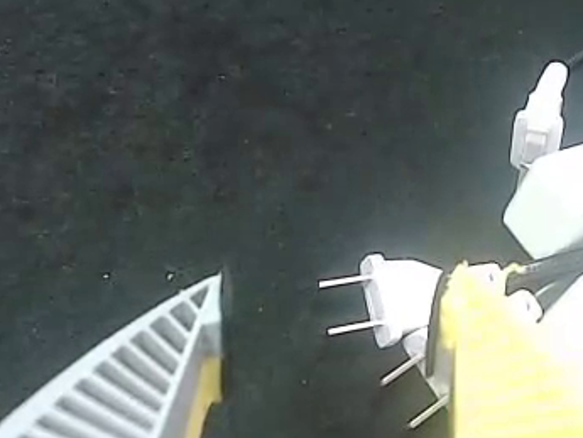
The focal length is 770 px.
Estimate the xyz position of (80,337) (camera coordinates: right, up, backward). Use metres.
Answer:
(-0.054, -0.030, -0.200)

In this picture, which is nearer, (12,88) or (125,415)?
(125,415)

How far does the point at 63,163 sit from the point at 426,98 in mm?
117

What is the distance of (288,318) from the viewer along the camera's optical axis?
21.5 cm

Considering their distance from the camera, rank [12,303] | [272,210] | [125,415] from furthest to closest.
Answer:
[272,210], [12,303], [125,415]

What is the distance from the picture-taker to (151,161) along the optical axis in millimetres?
221

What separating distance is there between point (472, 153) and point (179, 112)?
95 mm

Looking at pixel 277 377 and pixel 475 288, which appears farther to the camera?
pixel 277 377

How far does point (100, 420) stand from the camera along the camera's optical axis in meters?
0.09

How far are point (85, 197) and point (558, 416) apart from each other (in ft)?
0.52

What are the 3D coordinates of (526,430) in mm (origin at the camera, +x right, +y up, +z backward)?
(24, -21, -81)

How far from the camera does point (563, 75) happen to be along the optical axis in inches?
9.99

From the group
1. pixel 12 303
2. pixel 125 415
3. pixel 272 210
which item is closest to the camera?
pixel 125 415

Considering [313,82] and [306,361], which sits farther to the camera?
[313,82]

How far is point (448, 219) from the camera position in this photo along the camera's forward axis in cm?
23.8

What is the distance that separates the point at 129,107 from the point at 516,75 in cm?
13.3

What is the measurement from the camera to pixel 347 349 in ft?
0.71

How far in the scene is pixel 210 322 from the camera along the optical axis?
4.42 inches

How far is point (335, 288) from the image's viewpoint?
222mm

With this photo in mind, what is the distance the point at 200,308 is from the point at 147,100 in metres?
0.13

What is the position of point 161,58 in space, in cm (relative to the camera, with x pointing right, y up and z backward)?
(-4.0, 4.9, -23.3)

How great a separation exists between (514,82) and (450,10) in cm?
3.4

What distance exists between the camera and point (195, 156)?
225 mm
